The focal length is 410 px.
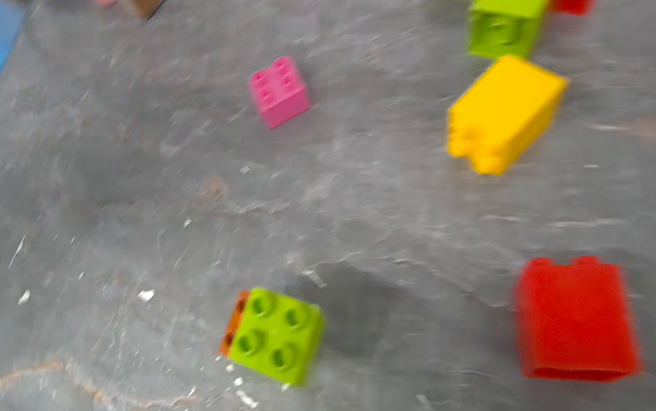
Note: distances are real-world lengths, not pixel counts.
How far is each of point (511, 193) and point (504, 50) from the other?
0.083 meters

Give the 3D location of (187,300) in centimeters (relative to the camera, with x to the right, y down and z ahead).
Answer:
(-9.1, 5.7, 25.0)

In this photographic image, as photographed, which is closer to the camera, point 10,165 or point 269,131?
point 269,131

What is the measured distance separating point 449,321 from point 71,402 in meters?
0.236

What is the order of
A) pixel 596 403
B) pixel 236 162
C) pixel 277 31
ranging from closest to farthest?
1. pixel 596 403
2. pixel 236 162
3. pixel 277 31

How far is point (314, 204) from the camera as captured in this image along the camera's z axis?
260mm

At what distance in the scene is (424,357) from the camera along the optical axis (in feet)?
0.687

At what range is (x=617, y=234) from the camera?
8.60 inches

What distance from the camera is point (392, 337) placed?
216 mm

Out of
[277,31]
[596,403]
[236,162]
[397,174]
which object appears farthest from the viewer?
[277,31]

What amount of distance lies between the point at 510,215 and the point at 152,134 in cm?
25.7

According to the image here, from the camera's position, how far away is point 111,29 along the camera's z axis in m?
0.396

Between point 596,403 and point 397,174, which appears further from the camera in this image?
point 397,174

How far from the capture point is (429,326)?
216mm

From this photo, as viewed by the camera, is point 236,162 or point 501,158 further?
point 236,162

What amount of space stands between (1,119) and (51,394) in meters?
0.296

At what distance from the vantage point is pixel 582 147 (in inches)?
9.45

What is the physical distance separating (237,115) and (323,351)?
6.87 inches

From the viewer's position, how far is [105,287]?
0.268 meters

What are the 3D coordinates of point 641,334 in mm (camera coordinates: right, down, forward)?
(130, 52, 199)

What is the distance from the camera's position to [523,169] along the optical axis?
24.1 centimetres

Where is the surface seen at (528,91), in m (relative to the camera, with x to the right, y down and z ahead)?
(0.093, -0.049, 0.224)
